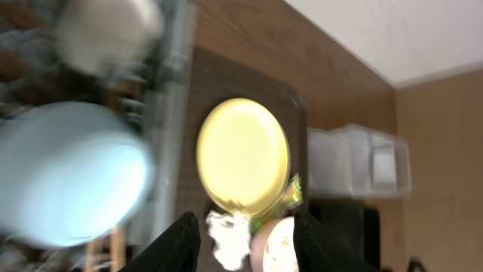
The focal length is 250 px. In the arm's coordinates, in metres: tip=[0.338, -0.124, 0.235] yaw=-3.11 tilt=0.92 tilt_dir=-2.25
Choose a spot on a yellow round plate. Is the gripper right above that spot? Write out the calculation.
Yellow round plate: at (242, 148)
Where the gripper would land: (126, 199)
Offset right in the picture ≈ 0.200 m
Offset up in the picture ≈ 0.072 m
Picture right, in the arm's axes = (cos(yaw), sin(yaw)) = (cos(-3.11), sin(-3.11)) = (-1.000, -0.032)
Picture up, in the arm's axes = (-sin(yaw), cos(yaw)) = (0.032, -1.000)
Move = offset right * picture right + offset up * picture up = 0.200 * (-1.000, -0.032) + 0.072 * (0.032, -1.000) = (-0.198, -0.078) m
Target = tip + move = (0.338, -0.124) + (-0.198, -0.078) = (0.140, -0.202) m
Length of the move = sqrt((-0.198)^2 + (-0.078)^2) = 0.213 m
Lined up (within 0.02 m)? 0.213 >= 0.02, so no
